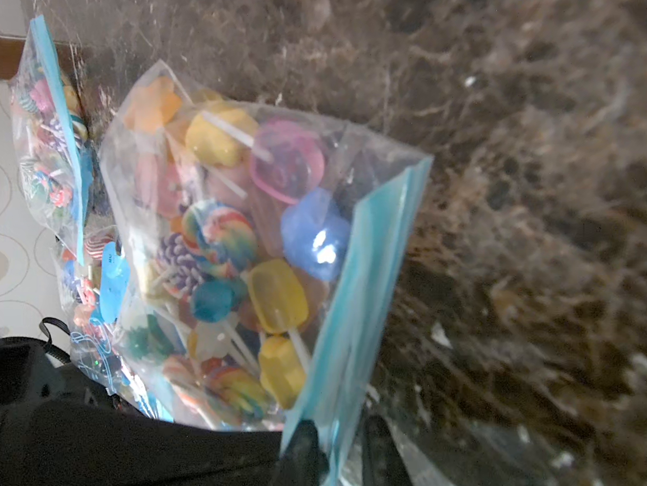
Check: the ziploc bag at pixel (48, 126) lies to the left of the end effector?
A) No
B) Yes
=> B)
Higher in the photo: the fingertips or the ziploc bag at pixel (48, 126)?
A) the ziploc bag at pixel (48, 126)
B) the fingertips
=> A)
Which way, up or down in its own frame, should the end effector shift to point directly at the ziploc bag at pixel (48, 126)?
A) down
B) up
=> B)
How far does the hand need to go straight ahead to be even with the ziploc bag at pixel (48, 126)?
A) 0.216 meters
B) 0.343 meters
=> A)
